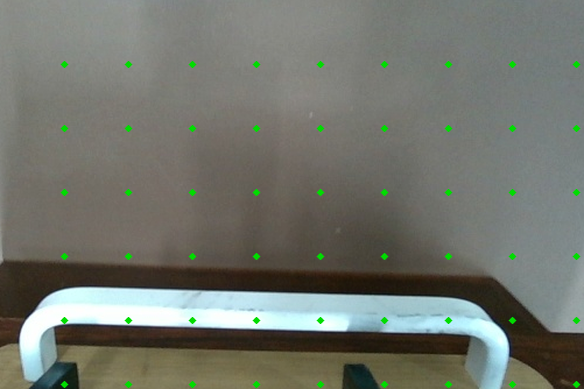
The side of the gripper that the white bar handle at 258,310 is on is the right.
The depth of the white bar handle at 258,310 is 0.14 m.
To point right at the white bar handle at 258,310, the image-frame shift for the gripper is up.
